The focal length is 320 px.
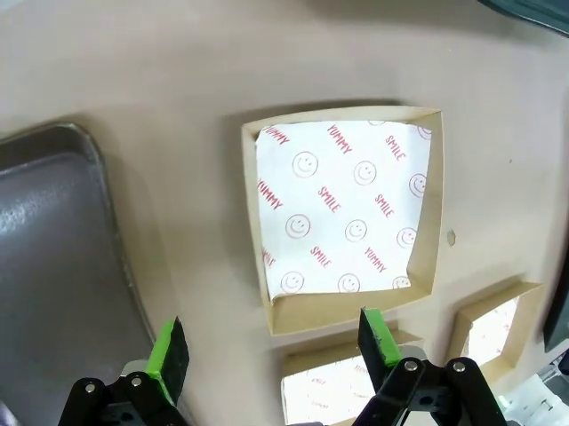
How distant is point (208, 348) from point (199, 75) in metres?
0.205

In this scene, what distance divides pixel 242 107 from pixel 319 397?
10.82 inches

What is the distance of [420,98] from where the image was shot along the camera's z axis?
21.3cm

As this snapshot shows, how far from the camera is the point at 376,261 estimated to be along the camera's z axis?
0.247 meters

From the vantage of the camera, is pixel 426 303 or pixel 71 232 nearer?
pixel 71 232

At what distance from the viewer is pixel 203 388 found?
0.845 feet

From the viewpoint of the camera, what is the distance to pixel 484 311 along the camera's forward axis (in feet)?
0.878

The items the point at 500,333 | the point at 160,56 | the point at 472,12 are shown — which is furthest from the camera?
the point at 500,333

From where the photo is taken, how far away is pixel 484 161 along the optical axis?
0.240 m

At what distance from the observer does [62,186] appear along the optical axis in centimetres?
18.2

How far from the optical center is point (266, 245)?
0.224 m

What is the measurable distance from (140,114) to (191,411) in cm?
26.8

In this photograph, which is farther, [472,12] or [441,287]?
[441,287]

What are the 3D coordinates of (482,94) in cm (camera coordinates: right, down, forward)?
(16.7, -10.3, 22.1)

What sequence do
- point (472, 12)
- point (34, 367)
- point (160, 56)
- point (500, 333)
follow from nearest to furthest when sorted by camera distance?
point (160, 56)
point (472, 12)
point (34, 367)
point (500, 333)

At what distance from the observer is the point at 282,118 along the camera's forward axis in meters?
0.174

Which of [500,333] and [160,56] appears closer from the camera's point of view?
[160,56]

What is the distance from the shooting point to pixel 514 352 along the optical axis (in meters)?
0.324

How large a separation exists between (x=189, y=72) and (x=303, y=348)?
23.2 centimetres

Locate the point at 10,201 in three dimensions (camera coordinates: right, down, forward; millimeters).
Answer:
(-201, -12, 175)

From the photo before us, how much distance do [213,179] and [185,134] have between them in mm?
35

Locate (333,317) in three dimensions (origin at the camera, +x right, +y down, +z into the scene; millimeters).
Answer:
(37, 74, 227)

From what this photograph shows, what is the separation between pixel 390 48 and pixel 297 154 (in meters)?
0.104
